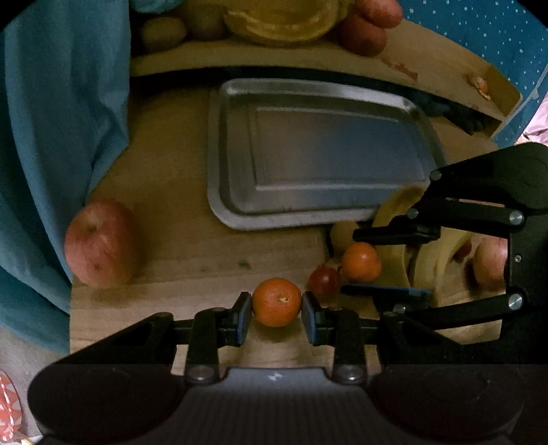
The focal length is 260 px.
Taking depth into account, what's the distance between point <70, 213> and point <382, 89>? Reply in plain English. The vector from point <70, 213> to point <382, 89> has a length of 0.415 m.
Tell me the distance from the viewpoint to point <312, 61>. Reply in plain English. Looking through the camera, point <312, 61> is about 0.249 m away.
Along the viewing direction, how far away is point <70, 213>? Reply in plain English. Point <70, 213> is at a depth of 0.177 m.
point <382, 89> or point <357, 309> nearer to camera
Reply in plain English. For point <382, 89> versus point <357, 309>, closer to the camera is point <357, 309>.
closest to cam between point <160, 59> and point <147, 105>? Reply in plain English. Of point <160, 59> and point <147, 105>, the lower depth value goes to point <160, 59>.
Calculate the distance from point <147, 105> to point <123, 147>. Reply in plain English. A straight line from point <147, 105> to point <123, 147> would be 0.082 m long.
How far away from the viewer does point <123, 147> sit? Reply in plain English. The camera's distance to point <123, 147> comes out to 0.234 m.
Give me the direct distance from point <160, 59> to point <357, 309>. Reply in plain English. The Euclidean distance from point <160, 59> to point <357, 309> measures 0.340 m.
